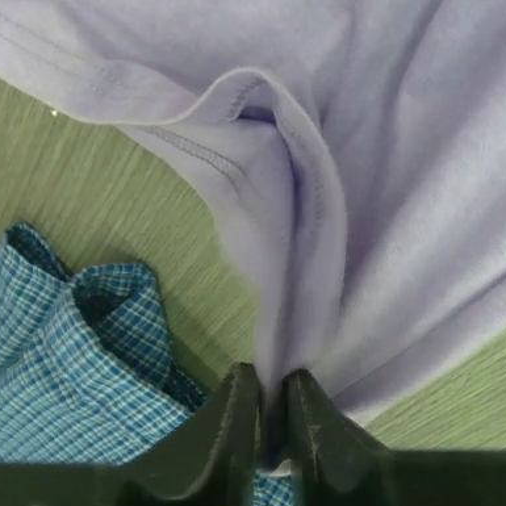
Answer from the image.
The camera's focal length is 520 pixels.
To slide the blue checked t-shirt seen at (51, 367) toward the centre of the photo, which side of it should I push, right or left? -> left
If a crop mistakenly cut the part of the lavender cloth seen at (414, 161) out of the photo, which half was kept, right or left? -> left
